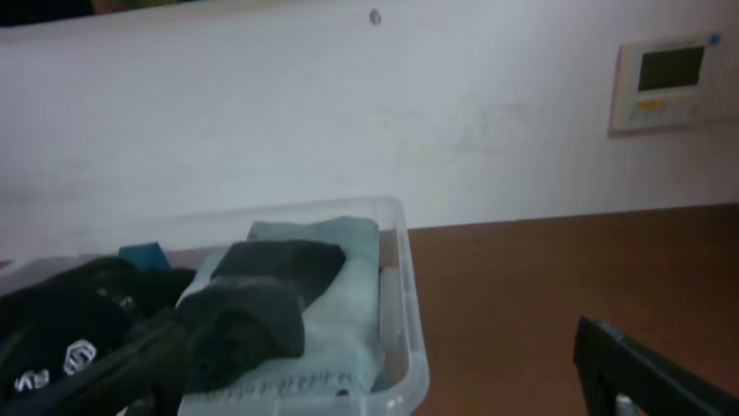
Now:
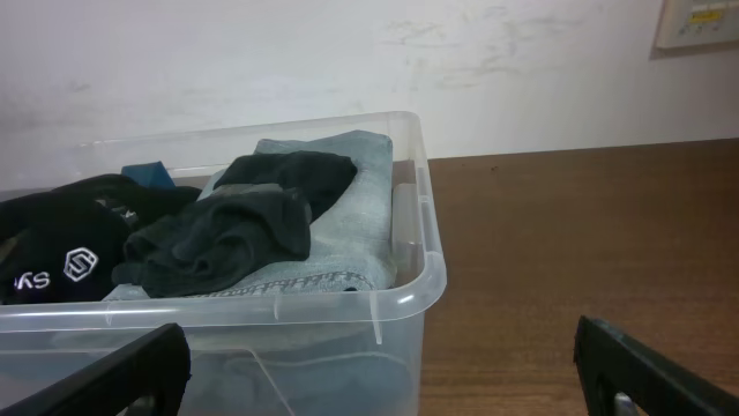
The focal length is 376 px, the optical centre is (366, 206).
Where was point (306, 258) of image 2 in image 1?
[301, 354]
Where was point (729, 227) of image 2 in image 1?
[690, 297]
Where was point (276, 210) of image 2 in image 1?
[273, 310]
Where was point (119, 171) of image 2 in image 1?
[116, 252]
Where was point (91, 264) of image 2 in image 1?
[90, 357]
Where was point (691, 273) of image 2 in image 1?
[659, 346]
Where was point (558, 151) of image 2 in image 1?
[533, 221]
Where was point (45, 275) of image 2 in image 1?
[45, 373]
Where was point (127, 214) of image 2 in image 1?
[125, 300]
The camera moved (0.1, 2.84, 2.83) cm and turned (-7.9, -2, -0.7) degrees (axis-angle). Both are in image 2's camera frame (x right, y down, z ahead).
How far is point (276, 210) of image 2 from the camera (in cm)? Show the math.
In image 1: (273, 310)
Lens distortion: small
Without the rotation = (273, 310) rotated by (7.9, 2, 0.7) degrees = (288, 254)
Parallax in y = 254 − 210 = 44 px
Pixels from centre = 254 − 206 = 48 px
Depth = (focal length × move down − pixels from centre × move ahead) ÷ parallax = (376 × 2.84 − 48 × 2.83) ÷ 44 = (1067.84 − 135.84) ÷ 44 = 932 ÷ 44 = 21.2 cm
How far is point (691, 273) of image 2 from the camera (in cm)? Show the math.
In image 1: (659, 346)
Lens distortion: small
Without the rotation = (659, 346) rotated by (7.9, 2, 0.7) degrees = (666, 296)
Parallax in x = 666 − 691 = -25 px
Pixels from centre = 666 − 366 = 300 px
Depth = (focal length × move right − pixels from centre × move ahead) ÷ parallax = (376 × 0.1 − 300 × 2.83) ÷ (-25) = (37.6 − 849) ÷ (-25) = -811.4 ÷ (-25) = 32.5 cm
